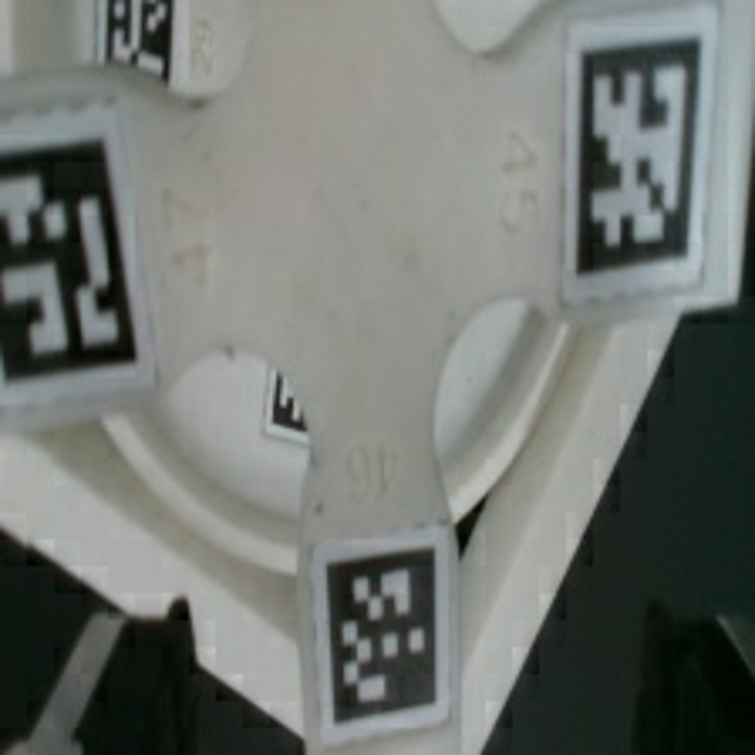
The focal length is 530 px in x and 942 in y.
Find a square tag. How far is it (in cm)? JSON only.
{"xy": [638, 89], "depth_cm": 8.3}
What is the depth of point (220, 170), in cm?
7.6
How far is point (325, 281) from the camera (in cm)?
8.1
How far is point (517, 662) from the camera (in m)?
0.212
